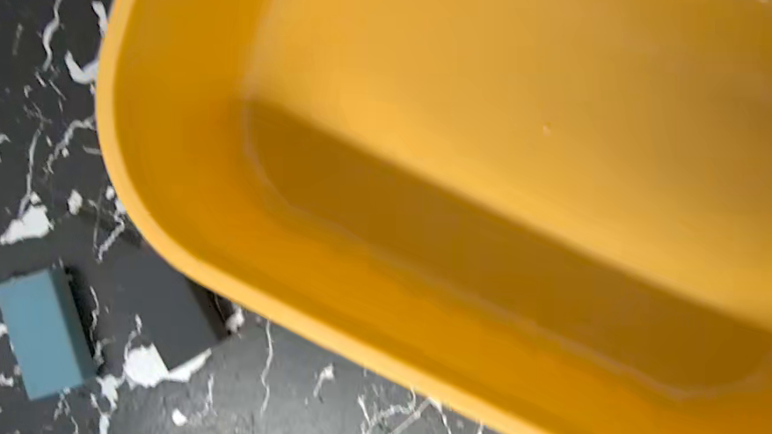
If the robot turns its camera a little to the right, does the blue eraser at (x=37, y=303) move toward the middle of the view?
No
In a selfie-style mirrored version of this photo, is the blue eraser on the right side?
Yes
